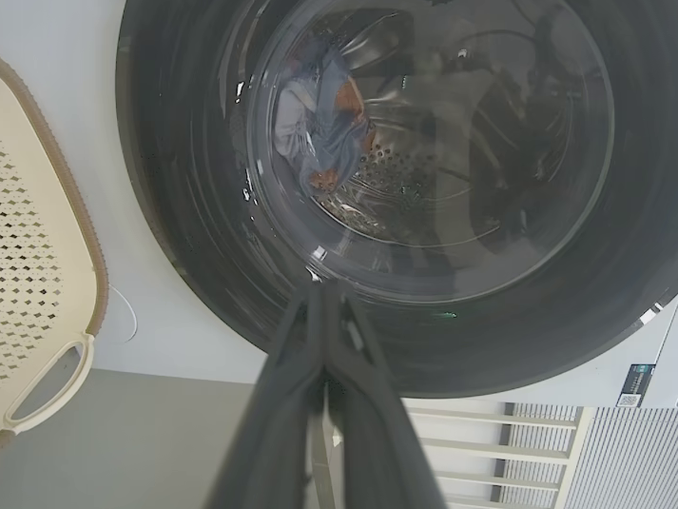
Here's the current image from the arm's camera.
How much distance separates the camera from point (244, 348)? 54.4 cm
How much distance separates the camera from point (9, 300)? 48.3 cm
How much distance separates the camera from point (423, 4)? 35.0 cm
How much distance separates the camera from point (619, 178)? 34.9 cm
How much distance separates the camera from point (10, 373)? 43.2 cm
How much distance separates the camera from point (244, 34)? 33.5 cm
